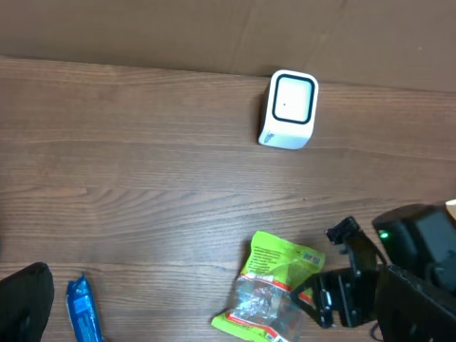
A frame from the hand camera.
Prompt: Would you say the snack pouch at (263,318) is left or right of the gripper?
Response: Right.

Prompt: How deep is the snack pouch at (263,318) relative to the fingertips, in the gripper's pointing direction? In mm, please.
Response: 264 mm.

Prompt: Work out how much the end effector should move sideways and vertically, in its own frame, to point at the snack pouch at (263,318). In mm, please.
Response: 81 mm right and 351 mm down.

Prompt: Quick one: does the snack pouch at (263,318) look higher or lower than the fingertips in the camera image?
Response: Lower.

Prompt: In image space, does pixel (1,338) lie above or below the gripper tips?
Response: Below.

